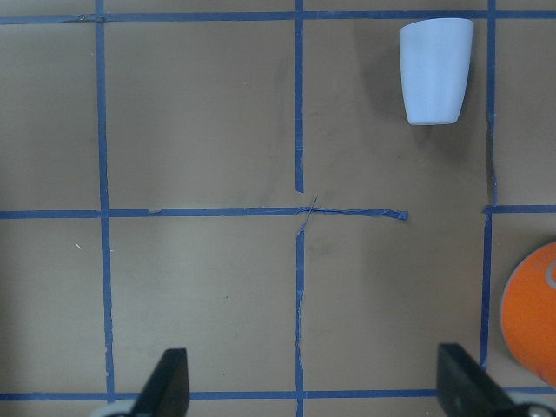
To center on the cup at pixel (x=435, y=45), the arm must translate right.
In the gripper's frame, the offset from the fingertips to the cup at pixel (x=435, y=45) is 15.0 cm to the right, 20.2 cm up and 28.9 cm forward.
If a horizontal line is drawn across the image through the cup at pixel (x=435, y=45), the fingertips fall below it.
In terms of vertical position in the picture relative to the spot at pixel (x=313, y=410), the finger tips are further up.
